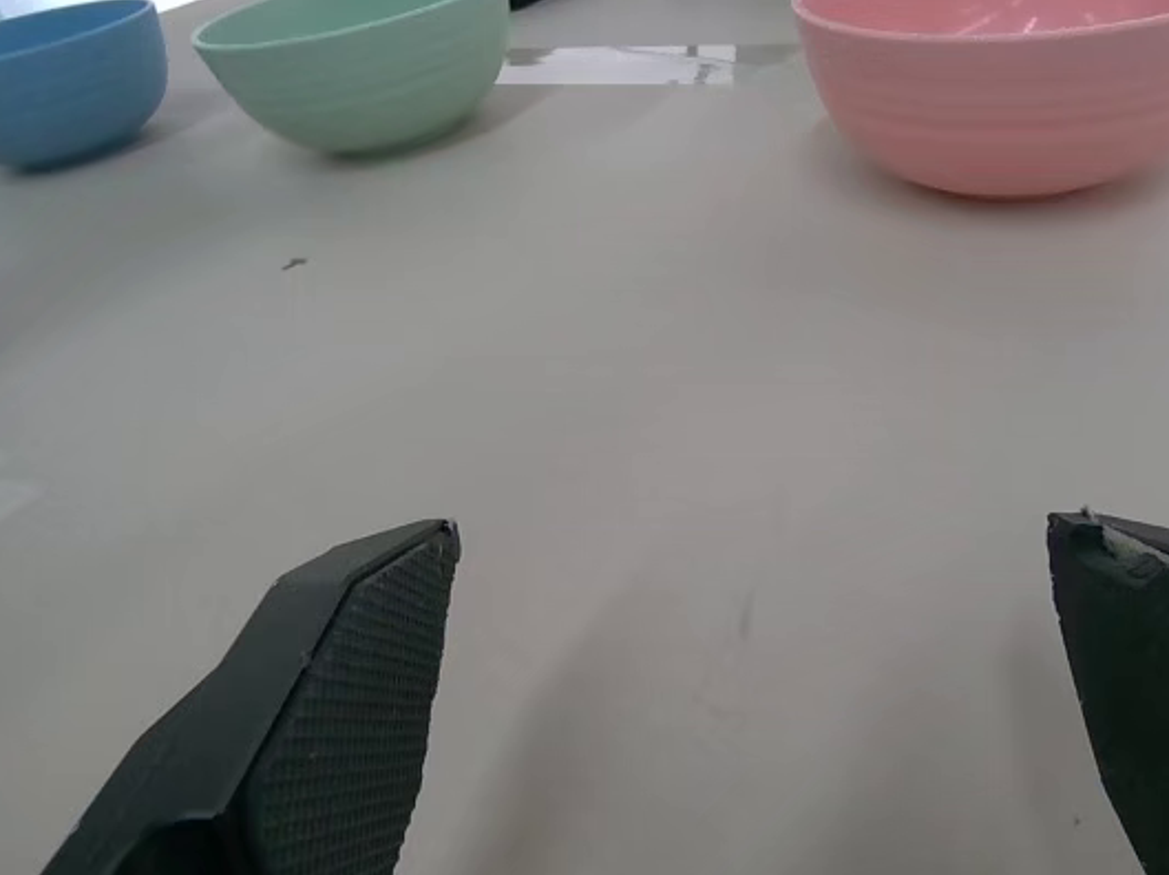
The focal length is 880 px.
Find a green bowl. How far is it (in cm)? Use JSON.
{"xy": [370, 62], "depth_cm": 31.3}
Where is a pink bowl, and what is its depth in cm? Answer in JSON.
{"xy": [1136, 32], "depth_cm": 19.1}
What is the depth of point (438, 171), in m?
0.34
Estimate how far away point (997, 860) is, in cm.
10.6
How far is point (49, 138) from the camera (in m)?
0.40
